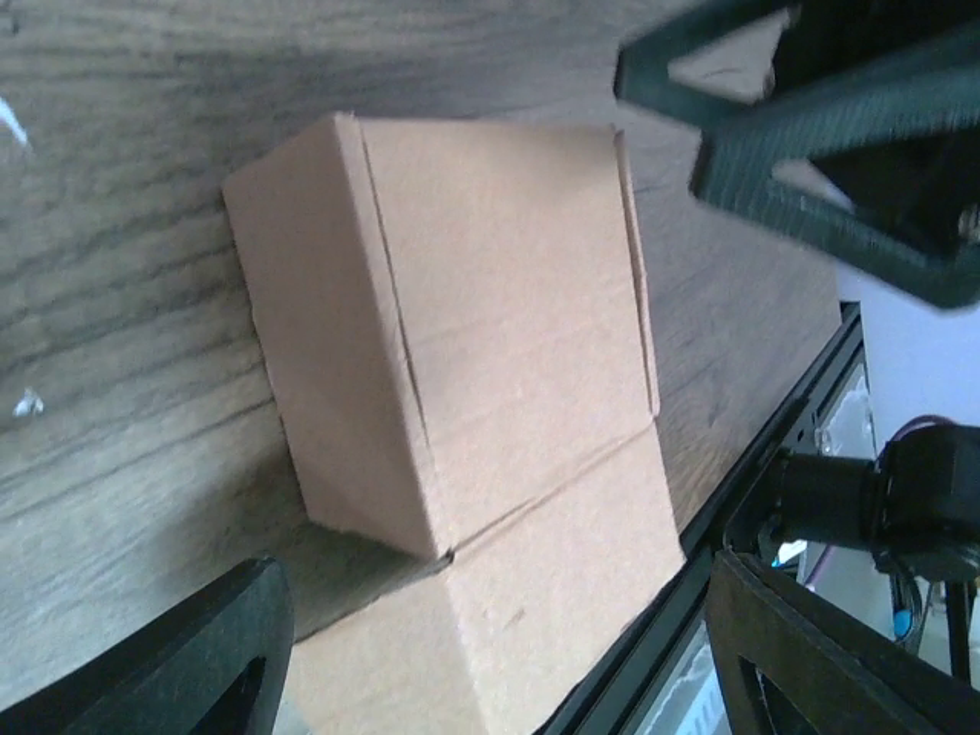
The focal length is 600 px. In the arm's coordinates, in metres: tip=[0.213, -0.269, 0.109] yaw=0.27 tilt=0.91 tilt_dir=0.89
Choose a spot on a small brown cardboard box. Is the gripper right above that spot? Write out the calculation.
Small brown cardboard box: at (447, 282)
Spot straight below the gripper: (232, 509)
Gap right in the picture ≈ 0.023 m
Gap up in the picture ≈ 0.058 m
Picture right, in the arm's axes = (cos(yaw), sin(yaw)) = (cos(0.27), sin(0.27)) = (0.964, 0.267)
Picture up, in the arm's axes = (-sin(yaw), cos(yaw)) = (-0.267, 0.964)
Move = gap right · picture right + gap up · picture up = 0.023 · (0.964, 0.267) + 0.058 · (-0.267, 0.964) = (0.007, 0.062) m
Goal = tip + move = (0.213, -0.269) + (0.007, 0.062) = (0.220, -0.207) m
Distance to move = √(0.007² + 0.062²) = 0.062 m
Lined up (within 0.02 m)? 0.062 ≥ 0.02, so no
